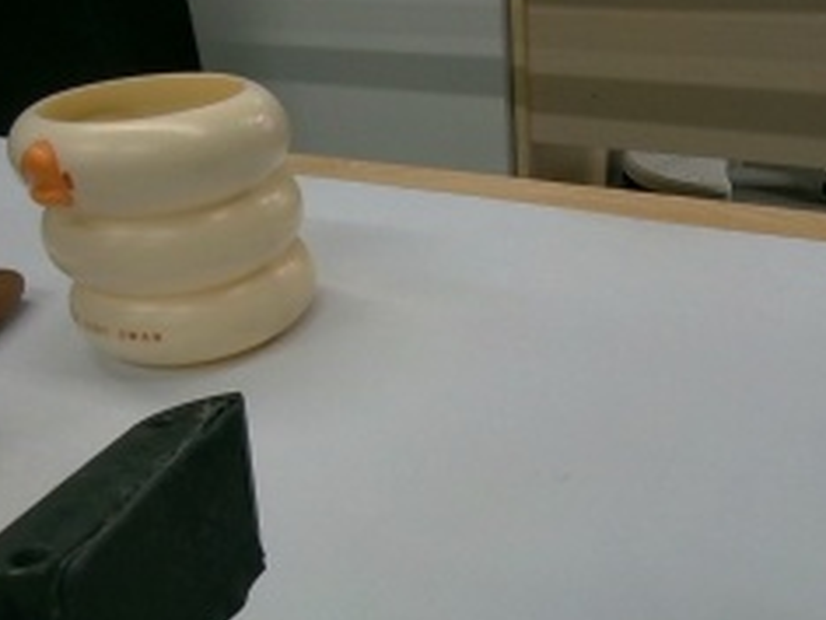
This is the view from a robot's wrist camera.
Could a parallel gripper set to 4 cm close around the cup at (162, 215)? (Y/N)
N
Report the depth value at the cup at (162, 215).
roughly 279 mm
